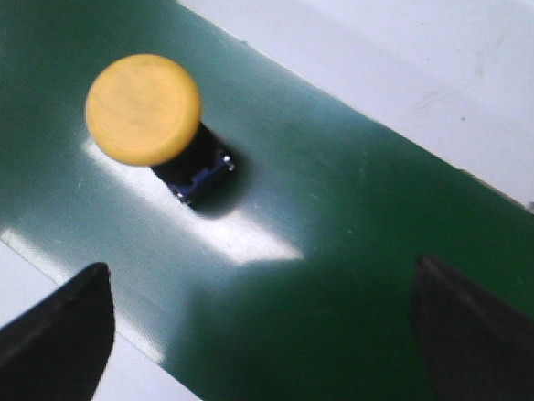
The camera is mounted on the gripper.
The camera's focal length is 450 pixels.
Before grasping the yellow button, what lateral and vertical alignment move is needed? left 3.8 centimeters, up 4.2 centimeters
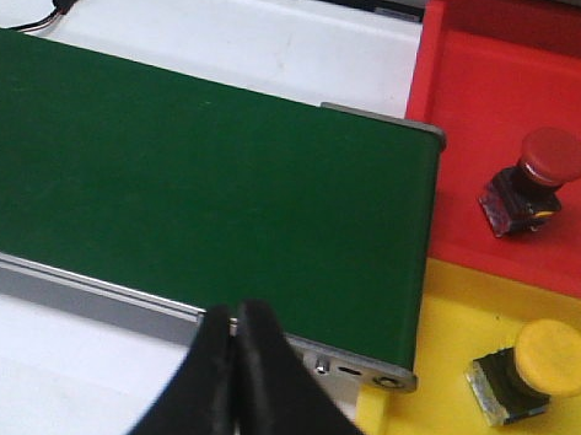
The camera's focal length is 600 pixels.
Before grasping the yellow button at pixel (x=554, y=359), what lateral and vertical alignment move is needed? right 14.9 centimeters, down 10.8 centimeters
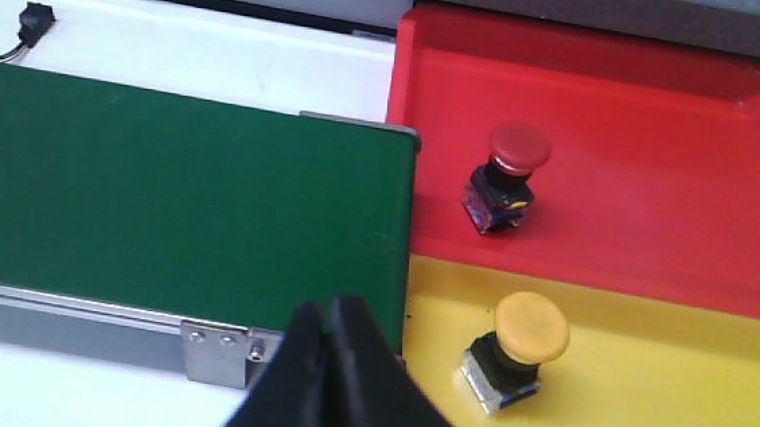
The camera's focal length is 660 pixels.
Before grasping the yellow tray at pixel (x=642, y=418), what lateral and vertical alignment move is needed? right 17.9 centimeters, down 20.0 centimeters
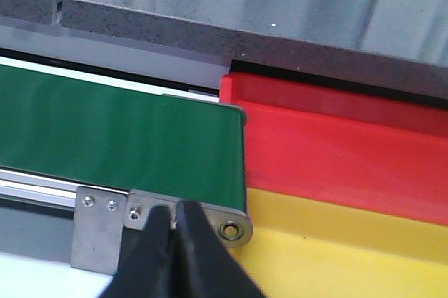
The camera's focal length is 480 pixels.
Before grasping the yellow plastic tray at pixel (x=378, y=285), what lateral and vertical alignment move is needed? right 14.8 centimeters, down 17.9 centimeters
